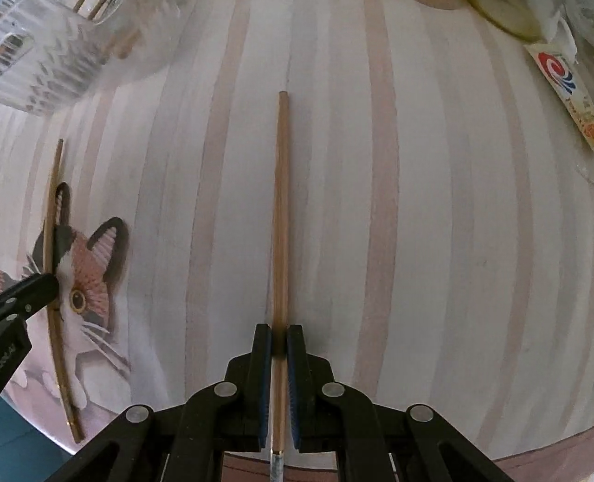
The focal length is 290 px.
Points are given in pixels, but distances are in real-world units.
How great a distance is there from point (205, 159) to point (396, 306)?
0.117 m

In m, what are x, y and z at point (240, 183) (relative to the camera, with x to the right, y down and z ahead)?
(-0.027, -0.028, 0.135)

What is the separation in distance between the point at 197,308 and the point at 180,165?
0.076 metres

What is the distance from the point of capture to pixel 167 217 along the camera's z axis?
13.9 centimetres

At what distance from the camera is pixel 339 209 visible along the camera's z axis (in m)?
0.127

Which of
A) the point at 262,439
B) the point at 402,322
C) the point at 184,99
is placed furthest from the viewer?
the point at 184,99

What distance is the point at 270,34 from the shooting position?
142 millimetres

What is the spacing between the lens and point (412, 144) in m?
0.126

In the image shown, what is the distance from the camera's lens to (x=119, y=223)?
143mm

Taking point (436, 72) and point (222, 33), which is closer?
point (436, 72)

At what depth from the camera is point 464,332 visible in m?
0.114

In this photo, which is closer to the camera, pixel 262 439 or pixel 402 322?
pixel 262 439

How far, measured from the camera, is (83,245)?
0.481 ft

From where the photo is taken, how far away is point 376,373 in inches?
4.65

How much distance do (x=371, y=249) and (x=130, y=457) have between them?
0.382 ft

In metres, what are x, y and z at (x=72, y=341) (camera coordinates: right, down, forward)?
(-0.154, 0.066, 0.143)

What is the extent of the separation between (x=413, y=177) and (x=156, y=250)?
0.133 m

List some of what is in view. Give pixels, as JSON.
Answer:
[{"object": "sauce packet", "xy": [567, 98]}]
